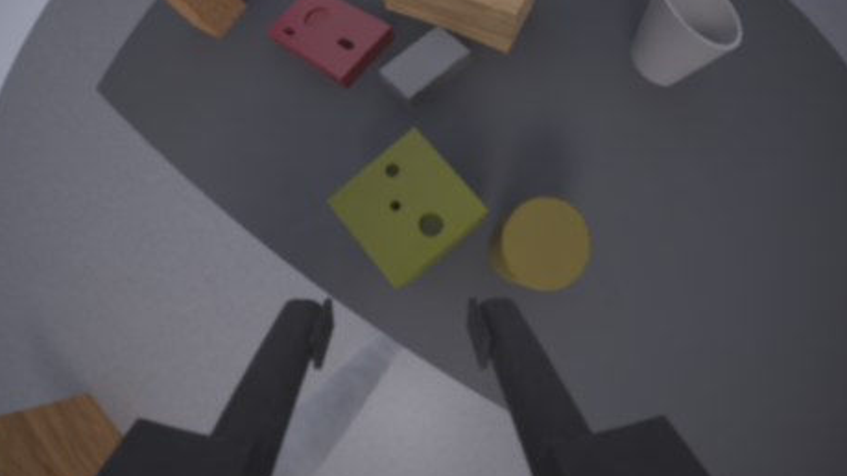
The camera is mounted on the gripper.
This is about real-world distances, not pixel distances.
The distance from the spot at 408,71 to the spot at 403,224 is 13.6 cm.
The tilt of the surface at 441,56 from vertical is 89 deg.
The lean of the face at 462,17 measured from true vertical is 0 deg.
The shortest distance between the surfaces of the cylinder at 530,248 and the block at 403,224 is 1.1 cm.
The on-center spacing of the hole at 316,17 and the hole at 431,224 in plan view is 22.1 cm.
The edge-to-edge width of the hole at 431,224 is 1.4 cm.
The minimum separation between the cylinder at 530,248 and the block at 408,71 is 11.3 cm.
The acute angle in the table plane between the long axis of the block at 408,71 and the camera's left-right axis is 41 deg.
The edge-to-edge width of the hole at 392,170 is 0.8 cm.
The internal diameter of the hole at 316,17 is 2.4 cm.
